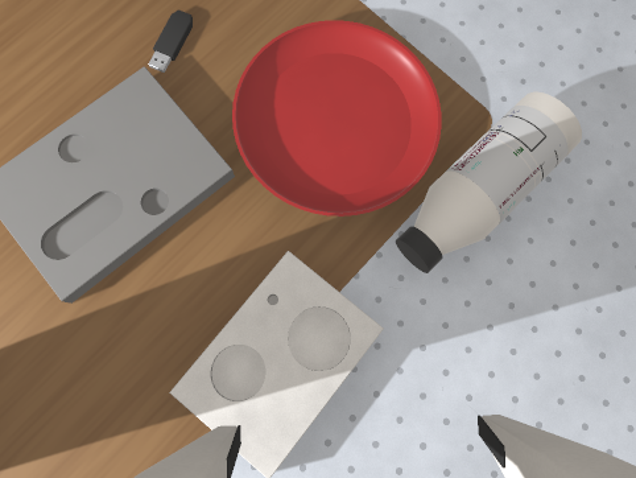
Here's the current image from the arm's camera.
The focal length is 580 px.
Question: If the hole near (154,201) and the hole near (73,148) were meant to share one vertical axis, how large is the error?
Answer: approx. 68 mm

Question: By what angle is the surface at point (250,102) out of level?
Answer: approx. 34°

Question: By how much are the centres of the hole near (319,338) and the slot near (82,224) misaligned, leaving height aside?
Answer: approx. 172 mm

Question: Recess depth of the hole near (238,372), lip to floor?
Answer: approx. 6 mm

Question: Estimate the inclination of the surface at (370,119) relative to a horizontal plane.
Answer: approx. 0°

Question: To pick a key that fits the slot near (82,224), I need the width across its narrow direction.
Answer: approx. 24 mm

